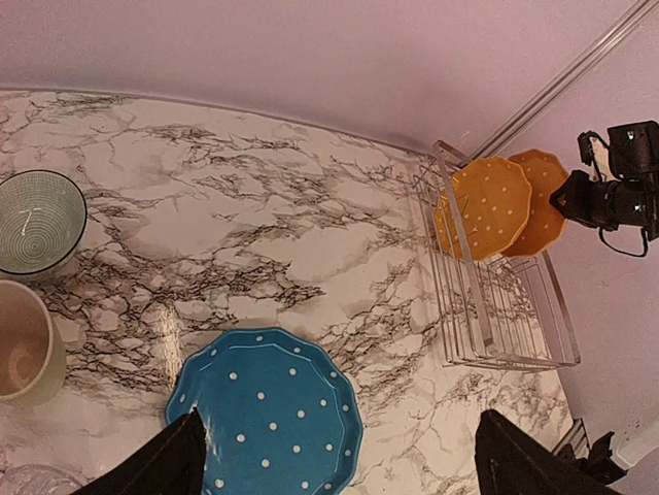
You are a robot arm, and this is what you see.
Now find how far the point at column 597, row 347 is from the point at column 176, row 59. [inches] The straight-line distance between the point at column 176, row 59 and the point at column 597, row 347 is 38.6 in.
How far back from the lens is the point at column 271, row 303? [inches] The camera is separated from the point at column 271, row 303 by 15.2 in.
Say whether the point at column 597, row 347 is located less than 16 in from the camera that shot this. Reply YES or NO. NO
What distance separates the point at column 271, row 303 from the point at column 597, row 386? [inches] Straight-line distance, the point at column 271, row 303 to the point at column 597, row 386: 29.2 in.
Can you measure the point at column 361, row 410 to the point at column 351, row 218? [inches] Taking depth into account, the point at column 361, row 410 and the point at column 351, row 218 are 11.1 in apart.
Answer this for the image: the point at column 176, row 59 closer to the camera than the point at column 583, row 118? Reply YES or NO. YES
Which sits closer to the camera, the point at column 361, row 410 or the point at column 597, row 386, in this frame? Of the point at column 597, row 386 and the point at column 361, row 410, the one nearer the lens is the point at column 361, row 410.
What's the camera's distance to the point at column 351, row 218? [inches] Looking through the camera, the point at column 351, row 218 is about 20.8 in away.
